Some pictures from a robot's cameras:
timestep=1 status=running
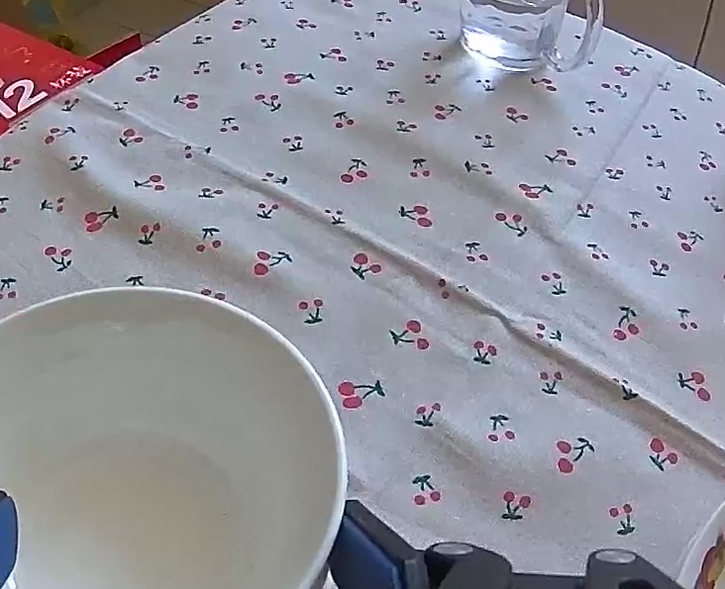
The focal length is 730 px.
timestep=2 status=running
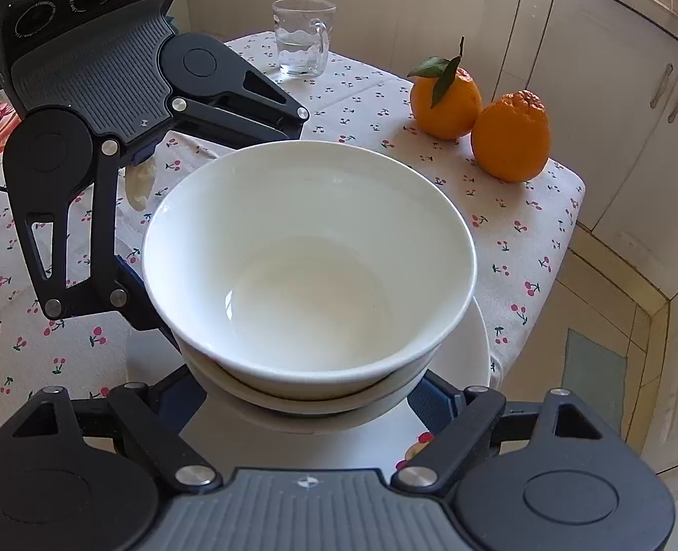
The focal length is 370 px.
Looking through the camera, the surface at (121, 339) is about 21.6 cm away.
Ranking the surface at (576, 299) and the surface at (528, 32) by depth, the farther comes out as the surface at (576, 299).
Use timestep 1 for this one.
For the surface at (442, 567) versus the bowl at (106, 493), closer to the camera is the surface at (442, 567).
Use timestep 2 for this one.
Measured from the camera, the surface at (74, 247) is 25.2 cm away.
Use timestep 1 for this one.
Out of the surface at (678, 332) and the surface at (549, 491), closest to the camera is the surface at (549, 491).
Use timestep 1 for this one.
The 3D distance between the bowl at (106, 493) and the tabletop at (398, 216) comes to 21.8 cm.
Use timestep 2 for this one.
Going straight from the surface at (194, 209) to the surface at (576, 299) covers 113.5 cm.
